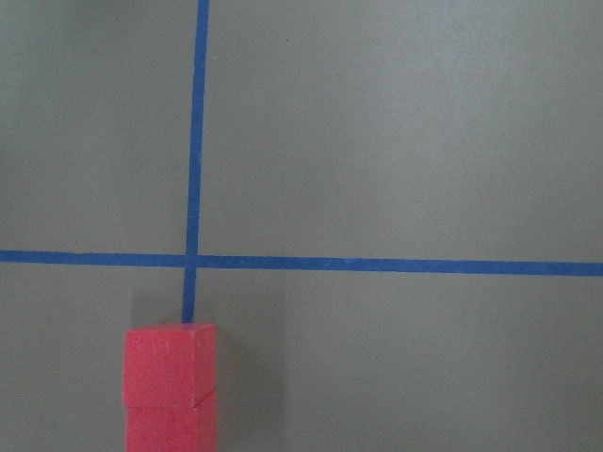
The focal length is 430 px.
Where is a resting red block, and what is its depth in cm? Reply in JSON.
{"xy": [171, 357], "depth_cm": 29.4}
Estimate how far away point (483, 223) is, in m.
0.333
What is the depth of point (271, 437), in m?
0.329
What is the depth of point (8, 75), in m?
0.384
